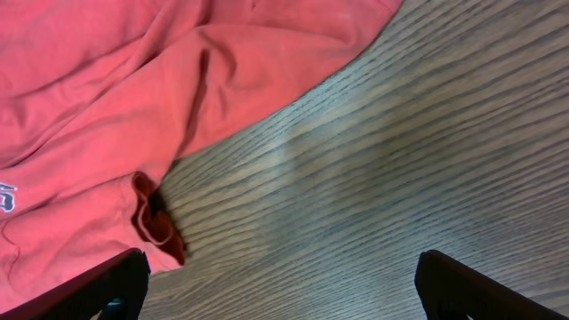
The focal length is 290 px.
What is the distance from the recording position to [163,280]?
0.257m

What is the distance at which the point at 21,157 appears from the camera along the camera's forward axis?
26.3 cm

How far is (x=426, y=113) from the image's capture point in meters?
0.179

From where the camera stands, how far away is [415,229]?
0.195 metres

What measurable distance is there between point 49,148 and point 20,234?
0.331 ft

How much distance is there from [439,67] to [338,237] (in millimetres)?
130

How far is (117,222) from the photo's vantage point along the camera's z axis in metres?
0.245

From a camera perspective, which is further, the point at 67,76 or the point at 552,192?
the point at 67,76

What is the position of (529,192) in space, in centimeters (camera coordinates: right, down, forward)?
(15.1, 2.1, 17.4)

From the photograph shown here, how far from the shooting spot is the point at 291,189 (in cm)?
21.0

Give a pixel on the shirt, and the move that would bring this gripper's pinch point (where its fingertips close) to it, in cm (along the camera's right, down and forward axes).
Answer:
(89, 89), offset (-15.7, -9.2, 13.9)

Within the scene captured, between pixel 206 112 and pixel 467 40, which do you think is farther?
pixel 206 112

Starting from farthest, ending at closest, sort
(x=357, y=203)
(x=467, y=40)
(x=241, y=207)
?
(x=241, y=207)
(x=357, y=203)
(x=467, y=40)

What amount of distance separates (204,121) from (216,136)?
14mm

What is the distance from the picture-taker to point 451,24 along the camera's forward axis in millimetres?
166

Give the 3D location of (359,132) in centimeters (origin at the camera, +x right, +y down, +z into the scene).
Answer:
(5.1, -1.7, 19.0)

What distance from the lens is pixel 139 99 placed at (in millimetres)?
224

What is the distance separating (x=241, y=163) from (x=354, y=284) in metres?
0.124
